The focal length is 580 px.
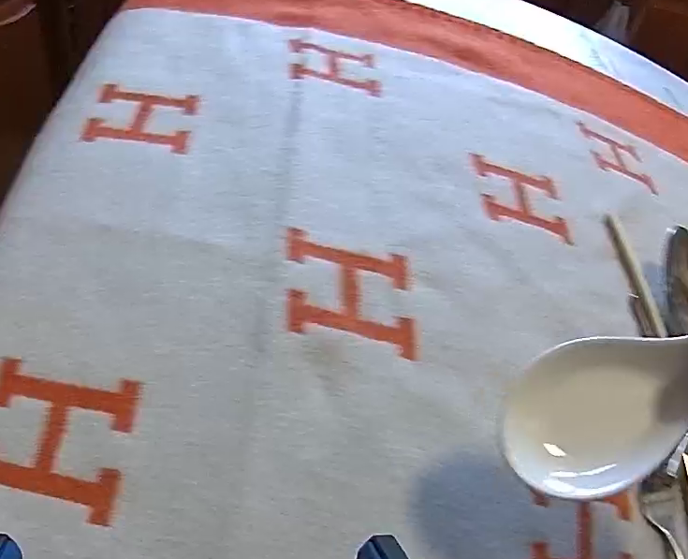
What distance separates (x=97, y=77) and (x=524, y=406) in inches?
9.02

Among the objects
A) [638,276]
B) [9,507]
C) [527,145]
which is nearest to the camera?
[9,507]

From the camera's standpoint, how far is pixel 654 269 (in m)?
0.261

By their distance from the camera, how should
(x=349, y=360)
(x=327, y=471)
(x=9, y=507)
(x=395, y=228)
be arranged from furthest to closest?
(x=395, y=228), (x=349, y=360), (x=327, y=471), (x=9, y=507)

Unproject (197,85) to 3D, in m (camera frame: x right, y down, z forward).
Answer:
(-0.063, -0.093, 0.254)

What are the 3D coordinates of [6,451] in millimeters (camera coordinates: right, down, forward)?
(-93, 46, 135)

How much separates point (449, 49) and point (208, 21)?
144 mm

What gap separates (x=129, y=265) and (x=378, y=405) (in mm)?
93

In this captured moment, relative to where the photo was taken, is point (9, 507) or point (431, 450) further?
point (431, 450)

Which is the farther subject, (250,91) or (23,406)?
(250,91)

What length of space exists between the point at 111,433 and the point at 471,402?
0.114m

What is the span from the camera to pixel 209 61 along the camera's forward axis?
0.270 m

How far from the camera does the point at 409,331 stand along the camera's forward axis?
19.5 centimetres

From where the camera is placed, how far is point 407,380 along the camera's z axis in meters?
0.182

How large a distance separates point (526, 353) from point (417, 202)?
7.4 centimetres

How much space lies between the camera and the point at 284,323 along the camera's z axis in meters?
0.183

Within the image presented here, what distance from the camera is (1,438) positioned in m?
0.136

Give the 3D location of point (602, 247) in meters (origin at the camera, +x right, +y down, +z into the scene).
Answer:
(0.124, -0.020, 0.256)

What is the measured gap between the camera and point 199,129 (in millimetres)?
234

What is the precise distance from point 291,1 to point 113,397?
0.911ft

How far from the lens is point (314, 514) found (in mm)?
148

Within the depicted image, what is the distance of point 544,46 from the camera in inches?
15.66

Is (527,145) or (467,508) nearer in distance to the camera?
(467,508)
